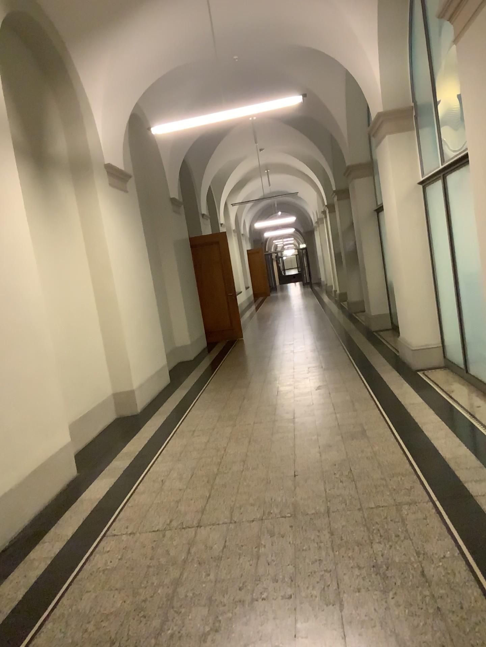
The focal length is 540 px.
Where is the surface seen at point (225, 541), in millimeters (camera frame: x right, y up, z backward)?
(-106, -1247, -3062)

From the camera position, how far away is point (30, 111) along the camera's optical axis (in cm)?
470

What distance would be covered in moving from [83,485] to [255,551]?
1892mm

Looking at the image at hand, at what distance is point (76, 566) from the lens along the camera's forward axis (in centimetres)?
306

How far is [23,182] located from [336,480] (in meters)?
3.34

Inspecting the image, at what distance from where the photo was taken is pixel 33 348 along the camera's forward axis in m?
4.19

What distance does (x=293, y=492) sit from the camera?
11.7ft

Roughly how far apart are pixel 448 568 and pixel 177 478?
7.13 ft

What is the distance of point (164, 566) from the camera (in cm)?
290

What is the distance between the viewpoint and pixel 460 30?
3461 mm

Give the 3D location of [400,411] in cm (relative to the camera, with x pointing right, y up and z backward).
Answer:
(140, -81, -486)

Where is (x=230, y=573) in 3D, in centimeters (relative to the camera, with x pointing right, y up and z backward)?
(-7, -128, -273)

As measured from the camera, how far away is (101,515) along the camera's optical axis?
368 cm

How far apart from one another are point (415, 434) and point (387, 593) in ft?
6.68

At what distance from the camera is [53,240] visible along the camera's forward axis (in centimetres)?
487

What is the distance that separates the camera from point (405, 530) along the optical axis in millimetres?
2893

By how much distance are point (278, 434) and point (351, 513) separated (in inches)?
63.2
